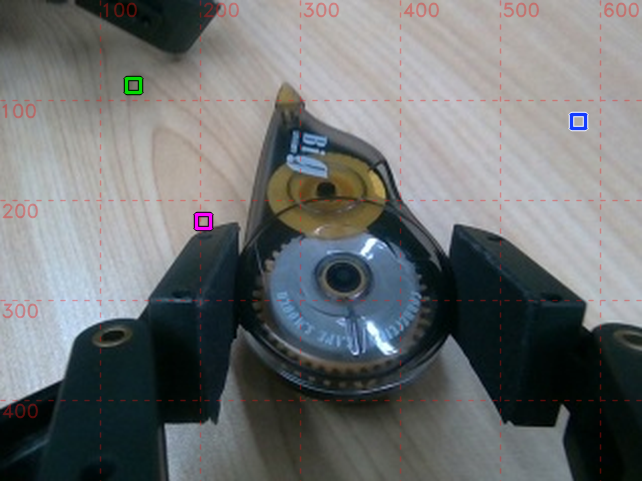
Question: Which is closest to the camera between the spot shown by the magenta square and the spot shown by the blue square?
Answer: spot shown by the magenta square

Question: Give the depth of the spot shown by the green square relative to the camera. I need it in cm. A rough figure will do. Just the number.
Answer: 15

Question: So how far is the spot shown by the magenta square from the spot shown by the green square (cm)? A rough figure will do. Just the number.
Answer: 6

